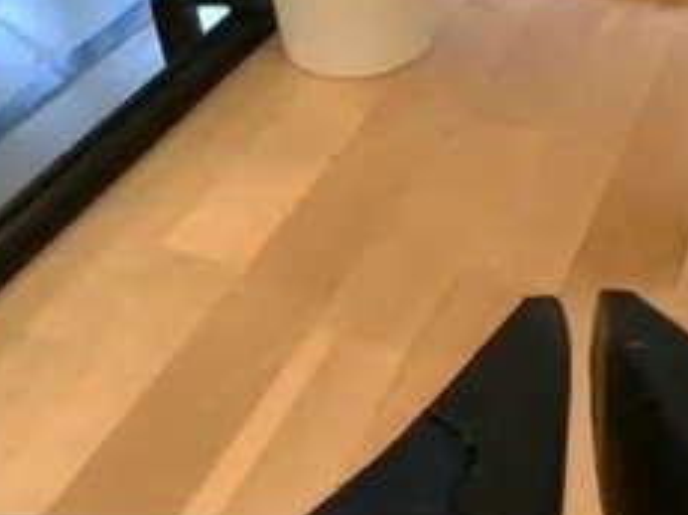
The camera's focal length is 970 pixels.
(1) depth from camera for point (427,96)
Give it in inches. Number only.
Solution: 21.3
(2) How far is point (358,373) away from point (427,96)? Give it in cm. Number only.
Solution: 20.3
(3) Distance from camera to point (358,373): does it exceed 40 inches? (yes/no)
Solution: no
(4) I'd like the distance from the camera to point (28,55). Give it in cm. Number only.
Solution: 241.2
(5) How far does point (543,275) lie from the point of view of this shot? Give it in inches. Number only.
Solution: 16.6
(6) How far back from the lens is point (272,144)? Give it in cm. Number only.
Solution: 52.4
